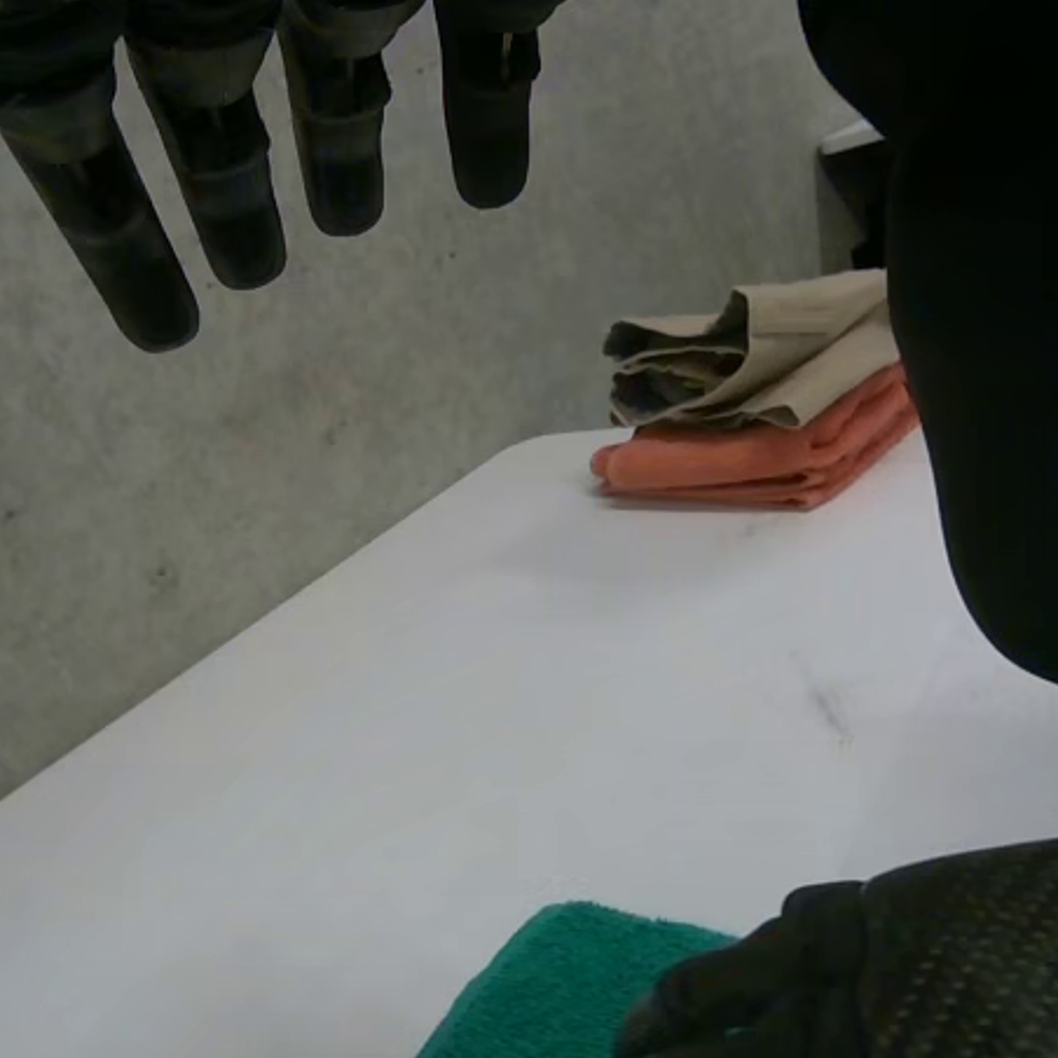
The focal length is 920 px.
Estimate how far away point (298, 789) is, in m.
0.50
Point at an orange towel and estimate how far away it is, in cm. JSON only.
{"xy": [764, 466], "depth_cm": 60.7}
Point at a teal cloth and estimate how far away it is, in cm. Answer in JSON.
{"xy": [530, 1031], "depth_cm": 28.2}
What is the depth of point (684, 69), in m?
1.28
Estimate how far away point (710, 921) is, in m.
0.33
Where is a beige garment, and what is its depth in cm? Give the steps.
Position in the image: (743, 363)
Edge pixels: (741, 288), (759, 420)
Apparent size = sqrt((759 - 741)^2 + (420 - 288)^2) = 133 px
True size ≈ 8.4 cm
Distance = focal length * true size / apparent size = 920 * 8.4 / 133 = 58.1 cm
